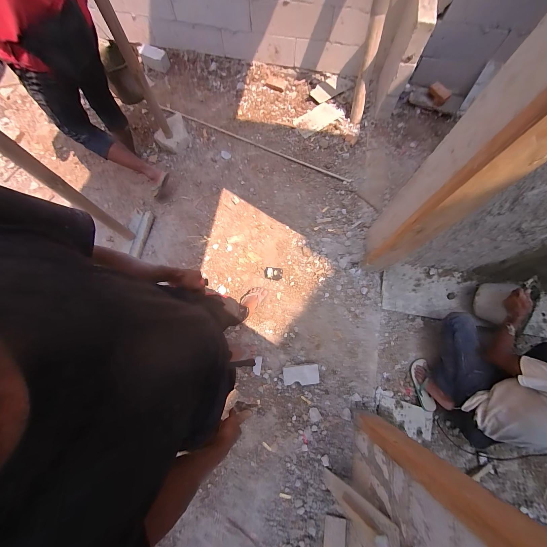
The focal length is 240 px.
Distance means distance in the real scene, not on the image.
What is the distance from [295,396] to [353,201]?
49.41 inches

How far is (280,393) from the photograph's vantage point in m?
1.271

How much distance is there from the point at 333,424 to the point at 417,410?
467 millimetres

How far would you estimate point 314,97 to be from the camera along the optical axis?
1.779 meters

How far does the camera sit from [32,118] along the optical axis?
175.4cm

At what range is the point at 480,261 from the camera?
128.7 cm

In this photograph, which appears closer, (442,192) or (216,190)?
(442,192)

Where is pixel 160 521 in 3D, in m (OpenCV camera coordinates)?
(-0.171, 0.377, 0.363)

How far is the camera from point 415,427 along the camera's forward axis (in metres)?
1.229

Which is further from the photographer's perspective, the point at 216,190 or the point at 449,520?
the point at 216,190

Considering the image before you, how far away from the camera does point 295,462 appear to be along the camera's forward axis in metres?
1.171

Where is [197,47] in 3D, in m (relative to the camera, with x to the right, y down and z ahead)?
(-0.592, -1.754, 1.854)

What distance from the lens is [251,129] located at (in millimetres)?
1760

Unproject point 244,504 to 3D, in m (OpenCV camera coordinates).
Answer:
(-0.137, 1.074, 1.110)

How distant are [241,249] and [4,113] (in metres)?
2.017

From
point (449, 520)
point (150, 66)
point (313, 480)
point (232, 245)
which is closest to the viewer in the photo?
point (449, 520)

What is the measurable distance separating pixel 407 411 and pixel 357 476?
1.379 ft

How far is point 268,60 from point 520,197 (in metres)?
1.882

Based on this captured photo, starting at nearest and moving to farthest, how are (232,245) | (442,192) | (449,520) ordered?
(449,520), (442,192), (232,245)

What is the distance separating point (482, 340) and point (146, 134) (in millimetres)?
2499

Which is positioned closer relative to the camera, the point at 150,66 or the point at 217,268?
the point at 217,268

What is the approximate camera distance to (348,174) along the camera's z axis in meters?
1.654

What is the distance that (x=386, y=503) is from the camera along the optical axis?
2.732 feet
